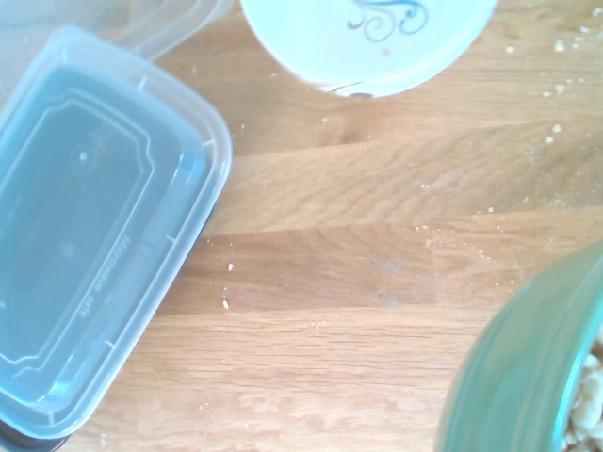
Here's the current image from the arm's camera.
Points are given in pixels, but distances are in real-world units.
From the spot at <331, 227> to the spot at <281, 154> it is 56 mm.
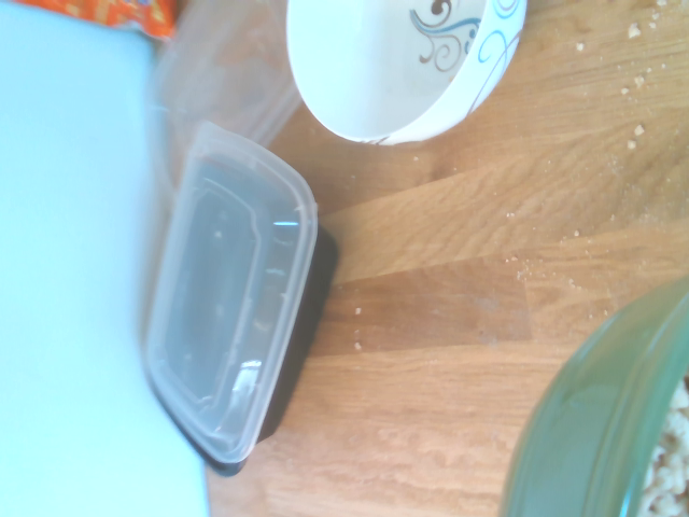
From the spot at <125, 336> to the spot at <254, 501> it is 176 mm.
